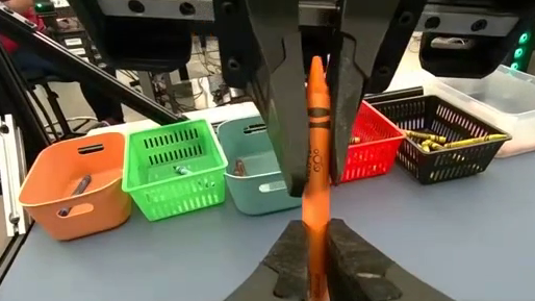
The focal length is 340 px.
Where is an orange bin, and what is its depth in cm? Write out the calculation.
Location: (78, 216)
Edge pixels: (18, 198), (121, 180)
Apparent span = sqrt((121 - 18)**2 + (198 - 180)**2) = 105 px
Physical span ~ 10.2 cm
Distance from the camera = focal length * physical span / apparent span = 340 * 10.2 / 105 = 33.0 cm
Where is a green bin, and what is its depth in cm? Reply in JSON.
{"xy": [175, 165], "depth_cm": 47.9}
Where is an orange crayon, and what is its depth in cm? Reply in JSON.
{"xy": [316, 192], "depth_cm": 10.1}
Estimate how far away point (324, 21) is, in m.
0.14
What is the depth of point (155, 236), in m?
0.37
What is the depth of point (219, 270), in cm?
32.0
